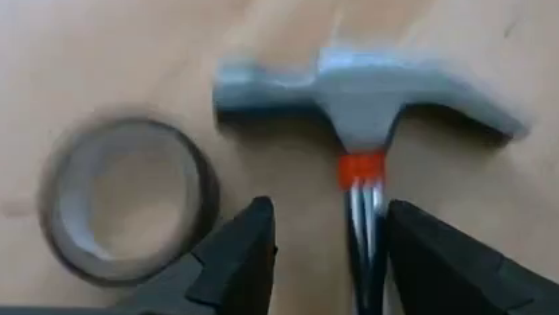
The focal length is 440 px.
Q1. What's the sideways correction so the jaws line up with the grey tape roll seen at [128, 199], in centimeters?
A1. Left: 5.2 cm

